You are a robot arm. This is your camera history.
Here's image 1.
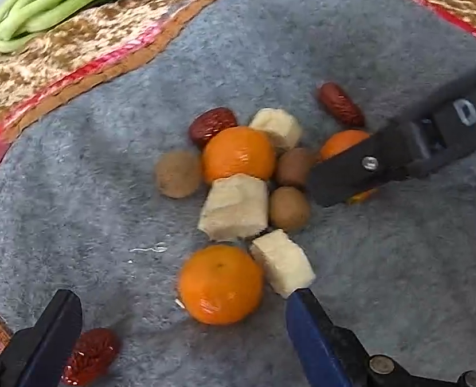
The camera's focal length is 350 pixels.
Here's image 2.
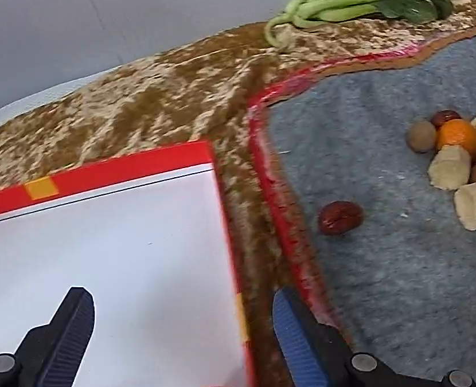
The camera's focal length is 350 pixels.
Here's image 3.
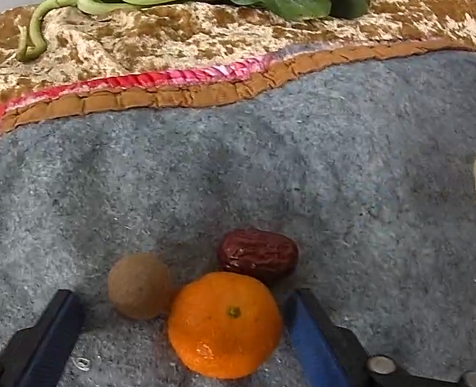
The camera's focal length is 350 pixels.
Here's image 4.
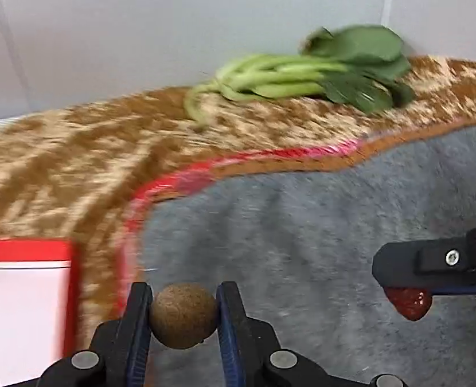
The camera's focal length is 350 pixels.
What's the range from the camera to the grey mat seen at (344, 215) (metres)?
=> ~0.24 m.
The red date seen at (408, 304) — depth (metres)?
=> ~0.13 m.
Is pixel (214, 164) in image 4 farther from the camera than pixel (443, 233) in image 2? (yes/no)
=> Yes.
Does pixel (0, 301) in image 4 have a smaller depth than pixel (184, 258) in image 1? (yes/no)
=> No.
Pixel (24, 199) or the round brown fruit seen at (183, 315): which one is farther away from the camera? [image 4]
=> Pixel (24, 199).
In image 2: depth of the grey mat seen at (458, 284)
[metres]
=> ~0.17 m.
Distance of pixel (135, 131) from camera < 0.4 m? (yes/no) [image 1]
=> Yes.
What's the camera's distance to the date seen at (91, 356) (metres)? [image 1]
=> ~0.12 m.
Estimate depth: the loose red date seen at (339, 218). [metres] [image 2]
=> ~0.20 m.
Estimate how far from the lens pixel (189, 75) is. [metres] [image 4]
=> ~0.34 m.
